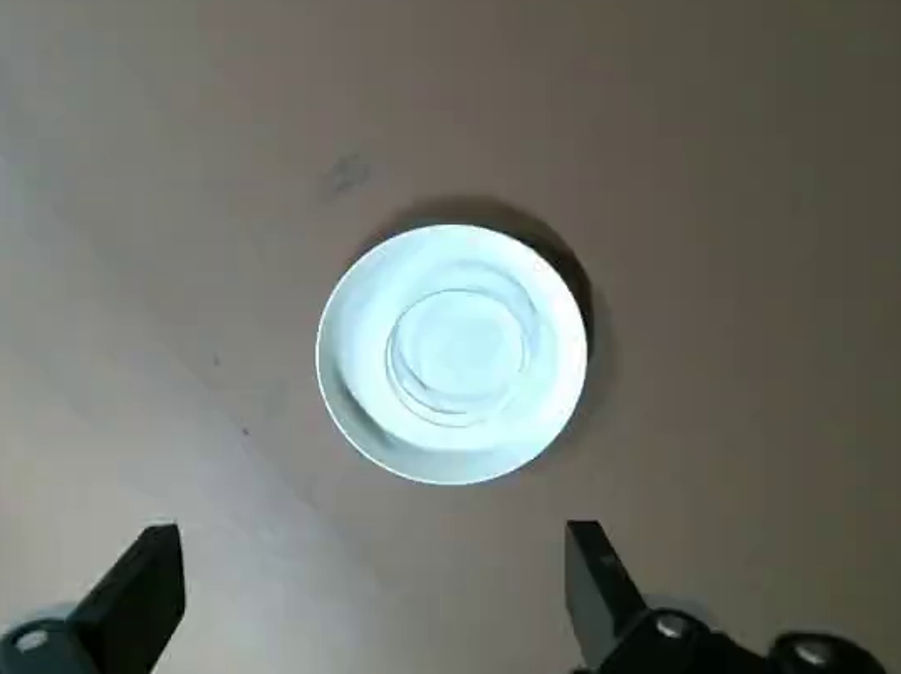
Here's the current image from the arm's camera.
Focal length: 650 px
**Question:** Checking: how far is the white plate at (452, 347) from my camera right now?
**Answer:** 45.6 cm

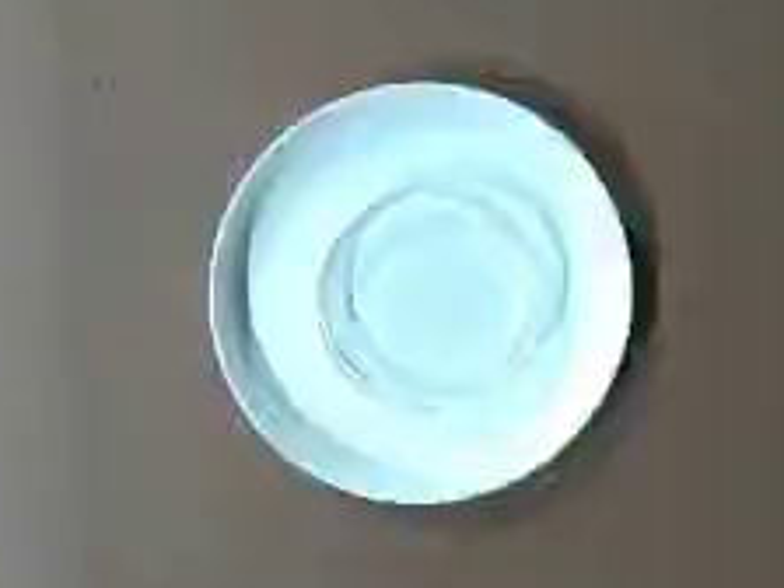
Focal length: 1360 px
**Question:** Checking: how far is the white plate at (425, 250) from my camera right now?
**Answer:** 60.2 cm

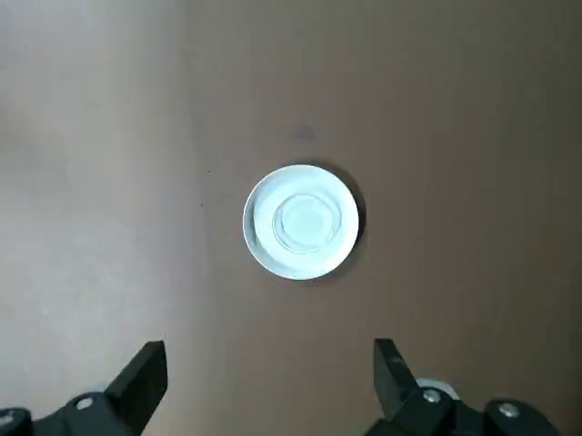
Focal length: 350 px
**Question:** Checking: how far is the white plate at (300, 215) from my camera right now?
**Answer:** 57.5 cm

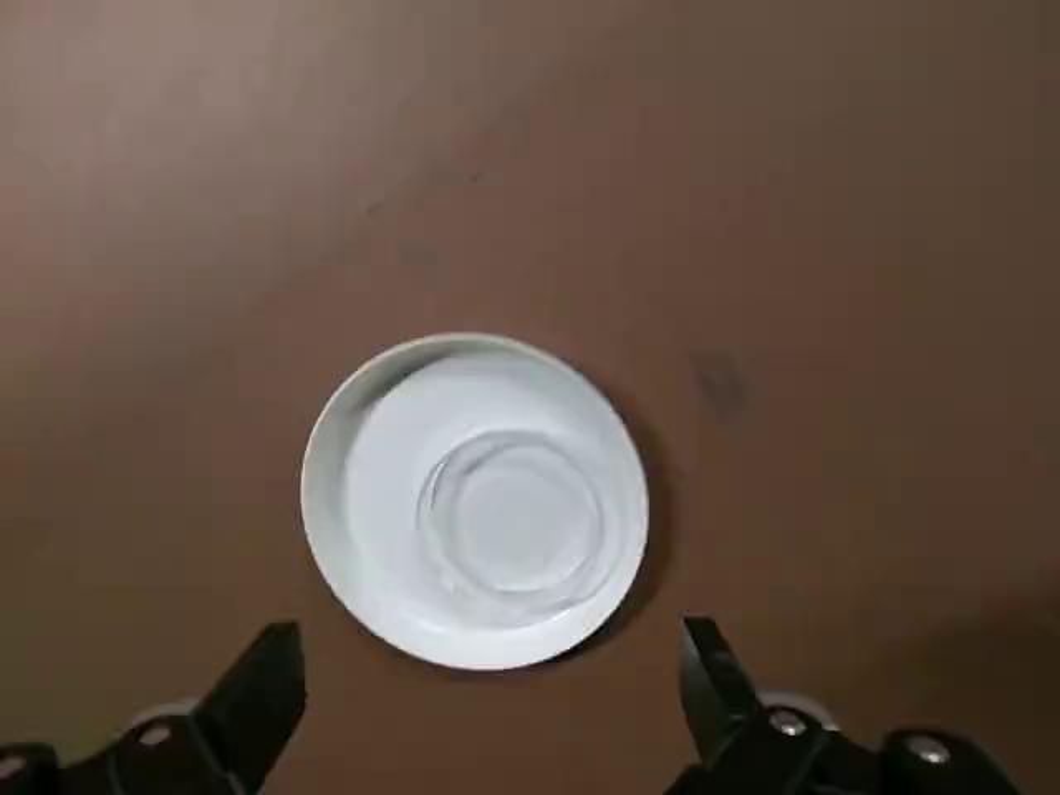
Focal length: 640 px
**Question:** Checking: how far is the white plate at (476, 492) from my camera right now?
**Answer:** 34.9 cm

